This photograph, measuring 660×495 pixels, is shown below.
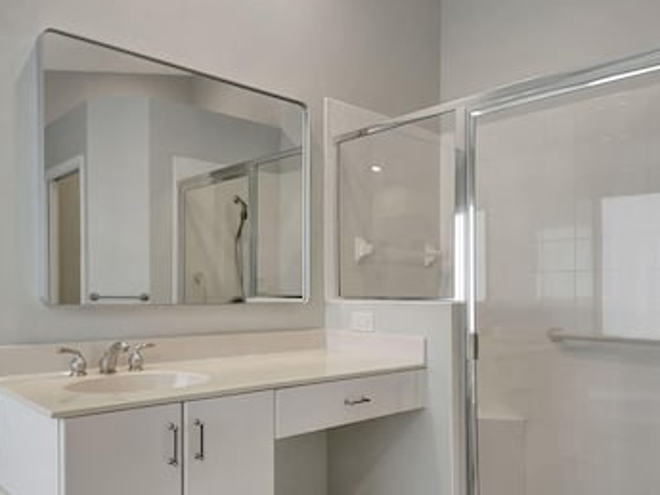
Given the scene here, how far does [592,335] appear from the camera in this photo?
2031 millimetres

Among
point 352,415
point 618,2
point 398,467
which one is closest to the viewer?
point 352,415

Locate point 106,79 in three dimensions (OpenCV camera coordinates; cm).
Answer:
(-77, -57, 190)

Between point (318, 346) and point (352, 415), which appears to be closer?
point (352, 415)

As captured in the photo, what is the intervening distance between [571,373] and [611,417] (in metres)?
0.18

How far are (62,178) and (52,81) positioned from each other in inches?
12.1

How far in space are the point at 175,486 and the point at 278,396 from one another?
1.33ft

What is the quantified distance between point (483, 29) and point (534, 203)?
1.29m

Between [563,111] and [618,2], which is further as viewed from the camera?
[618,2]

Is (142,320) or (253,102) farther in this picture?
(253,102)

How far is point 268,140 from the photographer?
2.41m

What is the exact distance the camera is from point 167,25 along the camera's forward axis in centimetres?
212

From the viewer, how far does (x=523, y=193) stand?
7.29 feet

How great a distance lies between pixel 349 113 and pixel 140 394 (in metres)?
1.78

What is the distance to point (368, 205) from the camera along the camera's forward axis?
2.65 metres

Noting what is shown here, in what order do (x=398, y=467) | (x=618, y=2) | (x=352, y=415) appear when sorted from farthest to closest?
(x=618, y=2)
(x=398, y=467)
(x=352, y=415)

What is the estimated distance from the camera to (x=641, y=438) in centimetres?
189

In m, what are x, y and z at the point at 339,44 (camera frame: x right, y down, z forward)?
(0.02, -0.92, 2.76)

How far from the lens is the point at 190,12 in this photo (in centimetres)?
220

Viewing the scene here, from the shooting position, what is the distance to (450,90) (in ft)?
10.5

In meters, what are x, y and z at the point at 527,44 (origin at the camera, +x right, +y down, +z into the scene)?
(0.89, -0.93, 2.91)

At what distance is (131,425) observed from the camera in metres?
1.30

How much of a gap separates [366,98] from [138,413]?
199 centimetres
